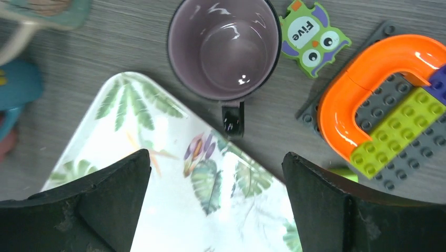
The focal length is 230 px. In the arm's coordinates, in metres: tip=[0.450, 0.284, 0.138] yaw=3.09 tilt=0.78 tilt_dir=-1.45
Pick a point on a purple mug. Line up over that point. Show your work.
Purple mug: pixel (224, 50)
Spot straight below the gripper: (234, 133)
Error right in the image ≈ -0.012 m
Error up in the image ≈ 0.094 m
Image right, in the arm's axes = (cos(yaw), sin(yaw)) = (cos(3.09), sin(3.09)) = (-0.999, 0.052)
Image up, in the arm's axes = (-sin(yaw), cos(yaw)) = (-0.052, -0.999)
Move = error right × image right + error up × image up = -0.012 × (-0.999, 0.052) + 0.094 × (-0.052, -0.999) = (0.007, -0.095) m
New position = tip + move = (0.450, 0.284) + (0.007, -0.095) = (0.457, 0.189) m
Length of the move = √(0.007² + (-0.095)²) = 0.095 m
Lined up to begin with (within 0.02 m)? 0.095 ≥ 0.02, so no
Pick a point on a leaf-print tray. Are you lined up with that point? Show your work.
Leaf-print tray: pixel (157, 173)
Spot straight below the gripper: (234, 133)
Error right in the image ≈ -0.097 m
Error up in the image ≈ -0.053 m
Image right, in the arm's axes = (cos(yaw), sin(yaw)) = (cos(3.09), sin(3.09)) = (-0.999, 0.052)
Image up, in the arm's axes = (-sin(yaw), cos(yaw)) = (-0.052, -0.999)
Move = error right × image right + error up × image up = -0.097 × (-0.999, 0.052) + (-0.053) × (-0.052, -0.999) = (0.100, 0.048) m
New position = tip + move = (0.450, 0.284) + (0.100, 0.048) = (0.550, 0.332) m
Length of the move = √(0.100² + 0.048²) = 0.111 m
Lined up (within 0.02 m)? 0.111 ≥ 0.02, so no
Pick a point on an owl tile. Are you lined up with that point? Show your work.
Owl tile: pixel (310, 36)
Spot straight below the gripper: (234, 133)
Error right in the image ≈ 0.077 m
Error up in the image ≈ 0.100 m
Image right, in the arm's axes = (cos(yaw), sin(yaw)) = (cos(3.09), sin(3.09)) = (-0.999, 0.052)
Image up, in the arm's axes = (-sin(yaw), cos(yaw)) = (-0.052, -0.999)
Move = error right × image right + error up × image up = 0.077 × (-0.999, 0.052) + 0.100 × (-0.052, -0.999) = (-0.082, -0.096) m
New position = tip + move = (0.450, 0.284) + (-0.082, -0.096) = (0.368, 0.188) m
Length of the move = √((-0.082)² + (-0.096)²) = 0.126 m
Lined up (within 0.02 m)? 0.126 ≥ 0.02, so no
